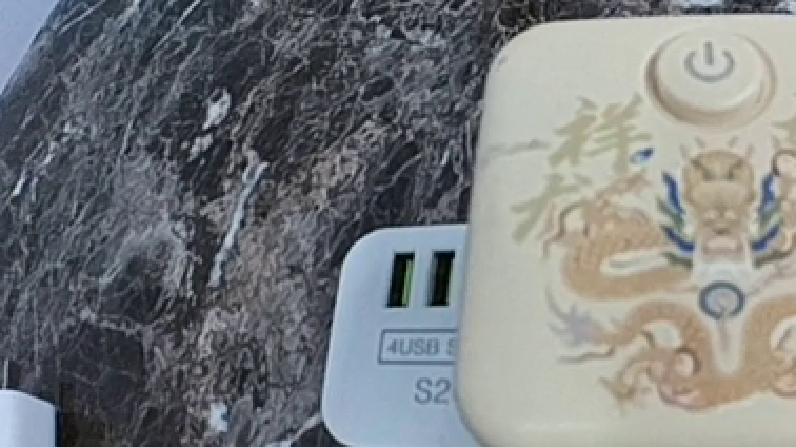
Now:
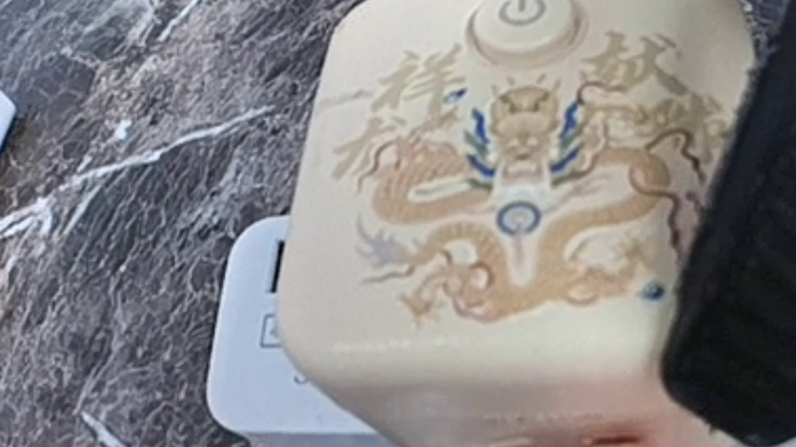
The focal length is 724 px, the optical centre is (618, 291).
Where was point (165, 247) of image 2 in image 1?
out of view
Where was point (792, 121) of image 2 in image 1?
moved
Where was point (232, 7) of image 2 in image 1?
[294, 224]
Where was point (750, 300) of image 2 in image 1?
moved
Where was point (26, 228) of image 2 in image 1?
out of view
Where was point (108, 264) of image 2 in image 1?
out of view
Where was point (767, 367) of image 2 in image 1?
moved
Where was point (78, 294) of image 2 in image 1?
out of view
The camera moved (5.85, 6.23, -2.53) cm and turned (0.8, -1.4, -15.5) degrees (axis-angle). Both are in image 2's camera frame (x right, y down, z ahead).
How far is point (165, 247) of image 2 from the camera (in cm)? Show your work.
In image 1: out of view, so can't triangulate
Depth ≈ 18.2 cm
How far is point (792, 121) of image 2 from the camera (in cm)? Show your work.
In image 1: it moved, so can't triangulate
Depth ≈ 5.6 cm
